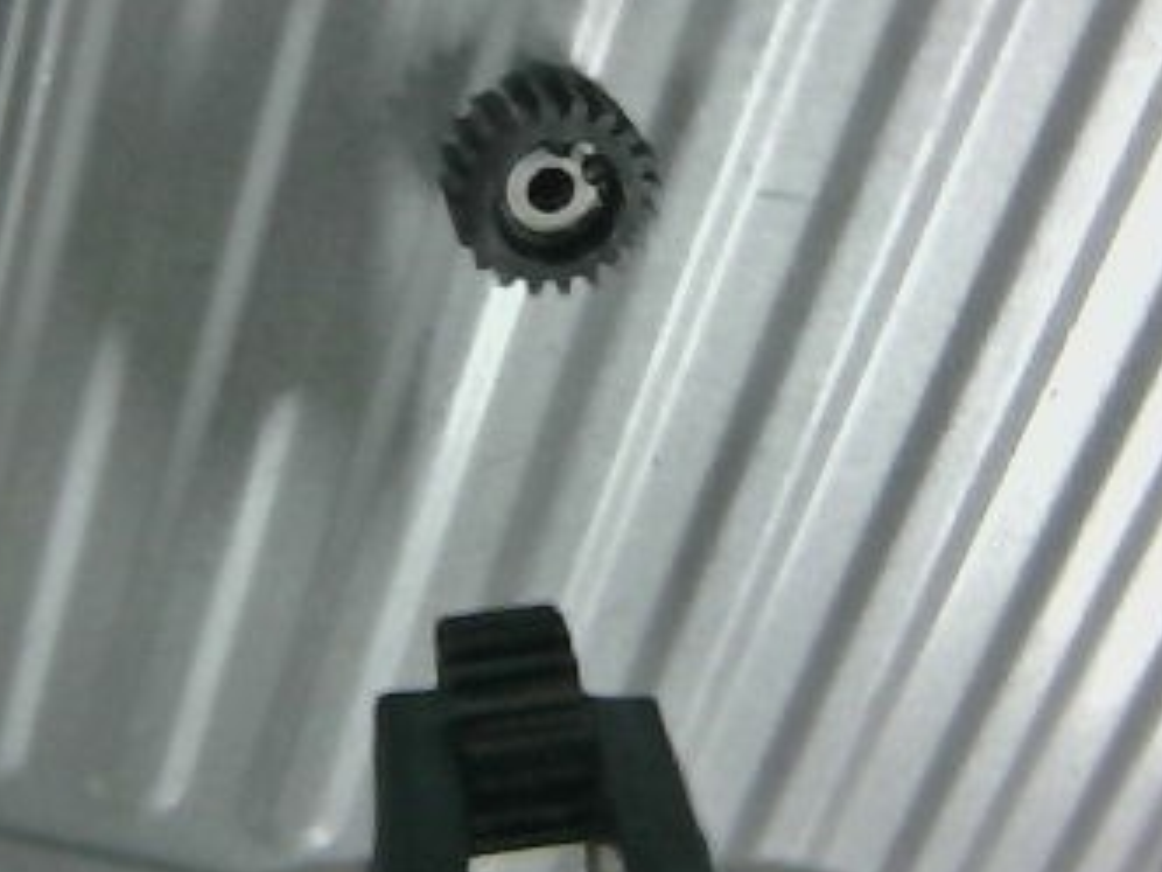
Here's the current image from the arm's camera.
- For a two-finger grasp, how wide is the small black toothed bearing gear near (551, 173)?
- Approximately 2.0 cm.
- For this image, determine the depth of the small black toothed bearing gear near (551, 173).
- Close to 16.5 cm.
